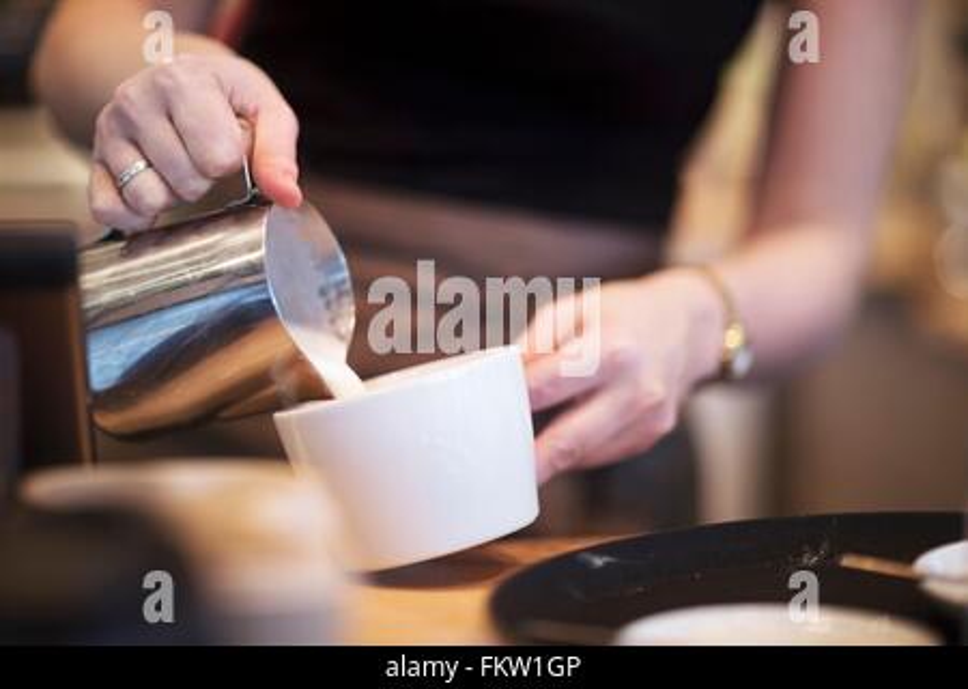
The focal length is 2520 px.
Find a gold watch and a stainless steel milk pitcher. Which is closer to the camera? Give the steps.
Gold watch: at (732, 332), depth ~ 119.2 cm
Stainless steel milk pitcher: at (209, 315), depth ~ 96.1 cm
Comparison: 96.1 < 119.2
Closer to the camera: stainless steel milk pitcher
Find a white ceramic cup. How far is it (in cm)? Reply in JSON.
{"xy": [424, 457], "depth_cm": 96.1}
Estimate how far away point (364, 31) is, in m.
1.146
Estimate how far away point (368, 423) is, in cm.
94.7
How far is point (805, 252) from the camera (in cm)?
127.1
